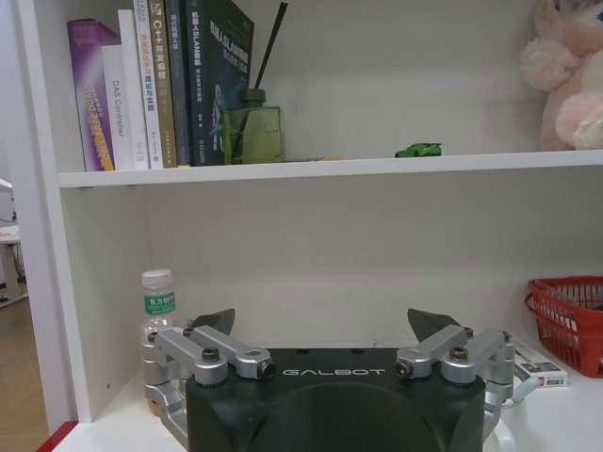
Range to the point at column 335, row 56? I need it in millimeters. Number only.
664
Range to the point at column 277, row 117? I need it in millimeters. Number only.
560
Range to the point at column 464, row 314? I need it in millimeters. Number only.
729
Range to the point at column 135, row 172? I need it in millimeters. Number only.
463
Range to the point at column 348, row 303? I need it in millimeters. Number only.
731
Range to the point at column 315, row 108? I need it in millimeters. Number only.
679
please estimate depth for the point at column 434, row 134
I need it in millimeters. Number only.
680
